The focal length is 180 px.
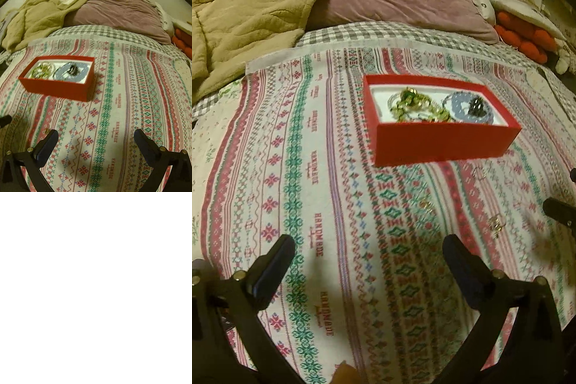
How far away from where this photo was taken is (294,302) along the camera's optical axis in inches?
4.67

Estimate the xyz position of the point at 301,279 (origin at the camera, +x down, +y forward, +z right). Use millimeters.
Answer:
(75, 130, -68)

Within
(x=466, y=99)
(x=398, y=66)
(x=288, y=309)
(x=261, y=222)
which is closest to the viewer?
(x=288, y=309)

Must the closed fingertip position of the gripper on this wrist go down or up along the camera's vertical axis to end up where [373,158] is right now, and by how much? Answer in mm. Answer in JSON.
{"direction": "up", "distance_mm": 65}

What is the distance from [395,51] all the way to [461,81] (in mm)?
194

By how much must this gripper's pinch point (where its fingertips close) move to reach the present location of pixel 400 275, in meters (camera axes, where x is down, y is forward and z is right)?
(0.037, 0.005, 0.026)

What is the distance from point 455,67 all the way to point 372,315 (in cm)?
47.4

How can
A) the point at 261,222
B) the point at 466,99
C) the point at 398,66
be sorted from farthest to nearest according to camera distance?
the point at 398,66 > the point at 466,99 > the point at 261,222

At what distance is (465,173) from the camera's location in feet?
0.62

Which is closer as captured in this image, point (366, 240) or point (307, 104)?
point (366, 240)

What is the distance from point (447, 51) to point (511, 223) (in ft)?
1.30

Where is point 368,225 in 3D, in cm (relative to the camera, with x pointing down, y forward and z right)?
(2.9, 15.6, -1.3)

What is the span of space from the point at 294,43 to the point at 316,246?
43.4 cm

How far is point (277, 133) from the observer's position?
194 mm

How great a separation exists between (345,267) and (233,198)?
0.16m

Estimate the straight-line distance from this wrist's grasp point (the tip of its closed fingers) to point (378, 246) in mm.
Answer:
23

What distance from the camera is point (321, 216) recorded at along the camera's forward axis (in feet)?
0.51

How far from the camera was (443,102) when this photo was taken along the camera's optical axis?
7.64 inches

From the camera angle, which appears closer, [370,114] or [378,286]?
[378,286]

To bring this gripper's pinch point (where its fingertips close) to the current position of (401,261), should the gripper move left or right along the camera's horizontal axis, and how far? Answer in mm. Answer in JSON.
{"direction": "right", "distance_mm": 27}

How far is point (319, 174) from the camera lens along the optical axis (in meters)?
0.17

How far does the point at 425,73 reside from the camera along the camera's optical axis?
296 mm

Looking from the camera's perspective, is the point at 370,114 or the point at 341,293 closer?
the point at 341,293

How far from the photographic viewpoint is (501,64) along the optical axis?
0.33 metres

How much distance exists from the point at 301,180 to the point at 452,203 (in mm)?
154

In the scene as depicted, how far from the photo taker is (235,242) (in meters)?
0.14

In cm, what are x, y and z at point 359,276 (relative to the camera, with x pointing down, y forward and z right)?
(6.8, 13.4, -1.9)
